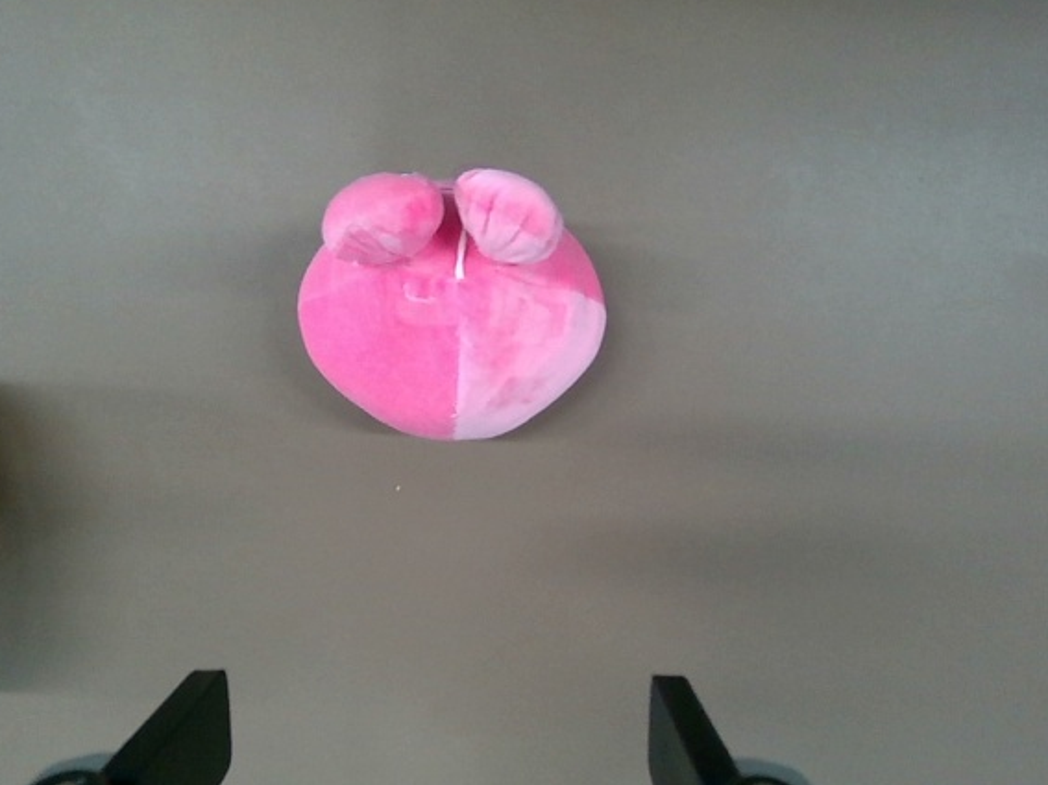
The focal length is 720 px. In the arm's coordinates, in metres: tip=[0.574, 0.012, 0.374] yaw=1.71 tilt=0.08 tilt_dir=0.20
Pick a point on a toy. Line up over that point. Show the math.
Toy: pixel (451, 331)
Going straight down, the gripper lands at: (471, 415)
Gap right in the picture ≈ -0.006 m
Gap up in the picture ≈ 0.070 m
Picture right, in the arm's axes = (cos(yaw), sin(yaw)) = (cos(1.71), sin(1.71)) = (-0.139, 0.990)
Picture up, in the arm's axes = (-sin(yaw), cos(yaw)) = (-0.990, -0.139)
Move = gap right × picture right + gap up × picture up = -0.006 × (-0.139, 0.990) + 0.070 × (-0.990, -0.139) = (-0.068, -0.016) m
New position = tip + move = (0.574, 0.012) + (-0.068, -0.016) = (0.506, -0.004) m
Distance to move = √((-0.068)² + (-0.016)²) = 0.070 m
Lined up before the move (within 0.02 m)? 0.070 ≥ 0.02, so no
